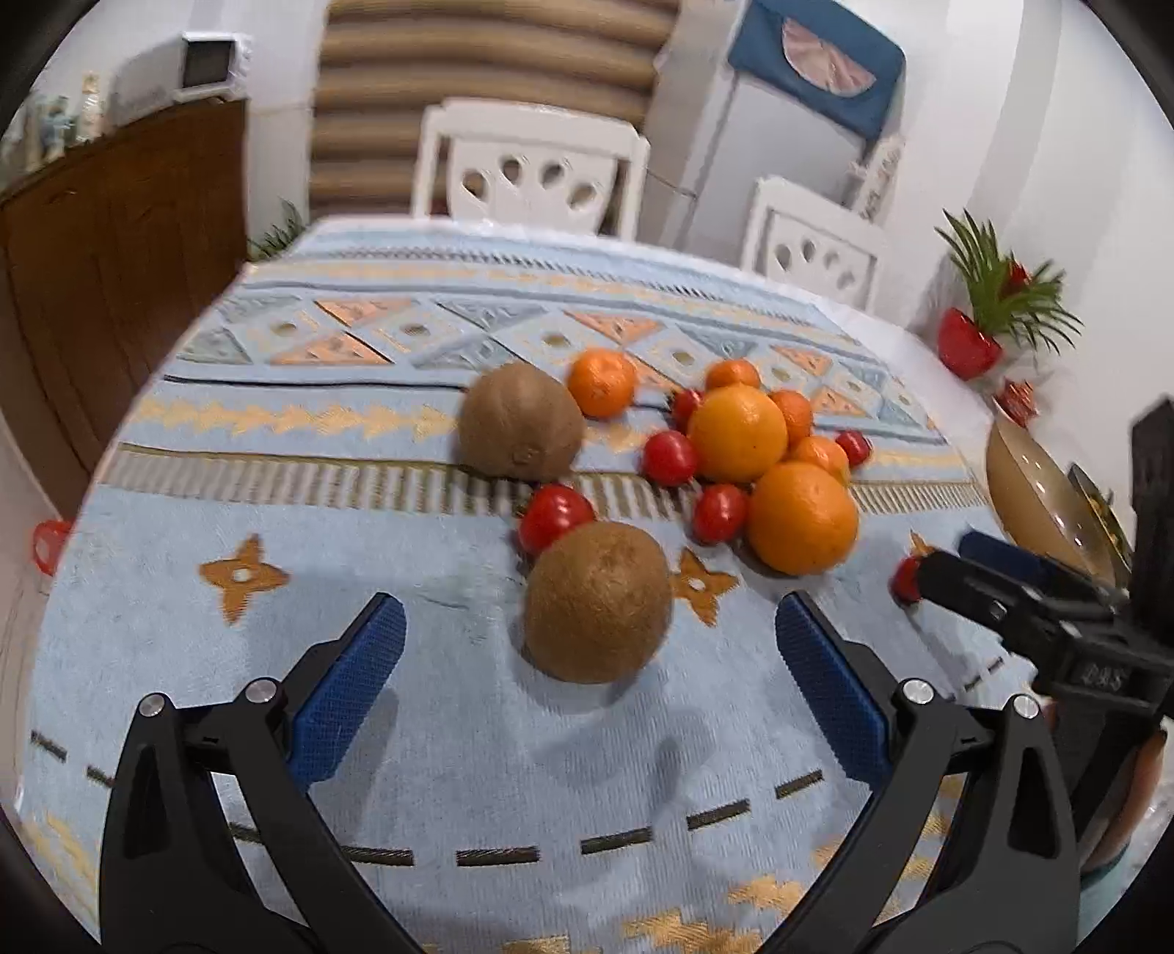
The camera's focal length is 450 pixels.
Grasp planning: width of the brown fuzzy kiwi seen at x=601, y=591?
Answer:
Approximately 1.8 in
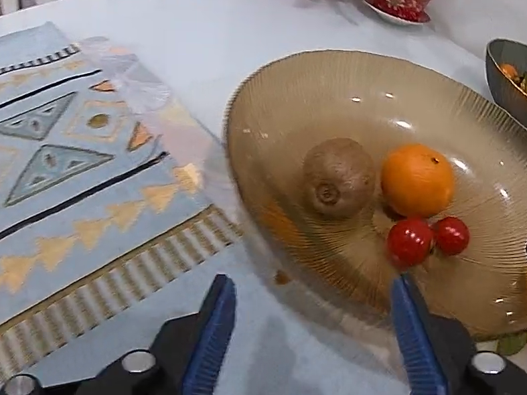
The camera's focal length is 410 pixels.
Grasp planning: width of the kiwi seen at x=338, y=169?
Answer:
Approximately 1.9 in
